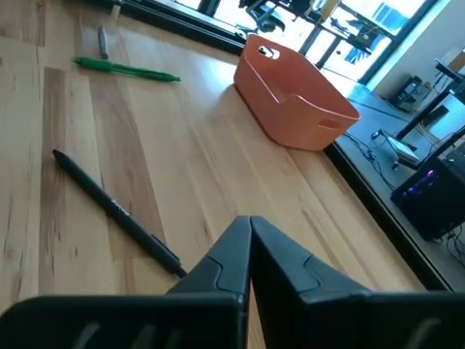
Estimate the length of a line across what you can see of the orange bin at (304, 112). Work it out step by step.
Actual size ≈ 20.4 cm
Edge pixels: (244, 50), (330, 142)
Apparent size = √((330 - 244)² + (142 - 50)²) = 126 px
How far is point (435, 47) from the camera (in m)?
4.715
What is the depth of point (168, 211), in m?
0.268
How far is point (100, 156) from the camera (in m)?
0.275
